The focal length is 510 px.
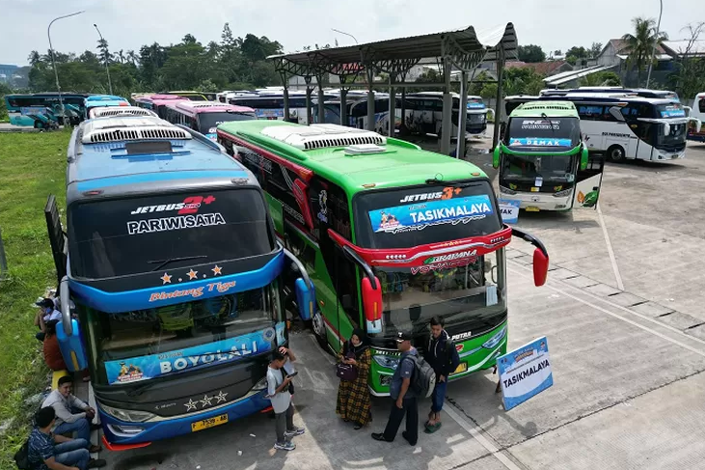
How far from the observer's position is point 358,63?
28.6 meters

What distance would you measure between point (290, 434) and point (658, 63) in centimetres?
6259

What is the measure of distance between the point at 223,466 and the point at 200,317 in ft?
5.98

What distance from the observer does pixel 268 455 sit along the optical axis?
20.9ft

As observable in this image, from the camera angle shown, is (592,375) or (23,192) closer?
(592,375)

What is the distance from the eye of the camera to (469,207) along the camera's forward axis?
7109 millimetres

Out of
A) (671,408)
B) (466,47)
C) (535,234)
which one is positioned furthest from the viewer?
(466,47)

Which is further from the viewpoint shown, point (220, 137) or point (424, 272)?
point (220, 137)

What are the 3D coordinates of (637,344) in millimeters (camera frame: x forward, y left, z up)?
(8869, -4978, -1901)

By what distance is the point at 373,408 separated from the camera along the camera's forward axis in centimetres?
727

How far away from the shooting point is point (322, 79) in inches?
1241

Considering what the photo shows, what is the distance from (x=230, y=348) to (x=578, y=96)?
88.8 ft

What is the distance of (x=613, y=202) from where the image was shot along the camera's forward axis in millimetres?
18828

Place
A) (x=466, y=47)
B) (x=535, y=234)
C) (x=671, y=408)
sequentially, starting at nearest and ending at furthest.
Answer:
(x=671, y=408) → (x=535, y=234) → (x=466, y=47)

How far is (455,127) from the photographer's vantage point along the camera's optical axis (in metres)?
33.3

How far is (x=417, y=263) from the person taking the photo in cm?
656

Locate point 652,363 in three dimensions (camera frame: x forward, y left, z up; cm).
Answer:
(828, -488, -209)

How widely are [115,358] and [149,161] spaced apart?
3.11 meters

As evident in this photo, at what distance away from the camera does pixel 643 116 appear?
24.6m

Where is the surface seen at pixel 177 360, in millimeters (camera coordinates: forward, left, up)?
(5913, 2021, -1452)

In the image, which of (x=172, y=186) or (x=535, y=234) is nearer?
(x=172, y=186)

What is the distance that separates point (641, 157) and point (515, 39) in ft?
29.0

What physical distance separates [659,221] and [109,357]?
16.5m
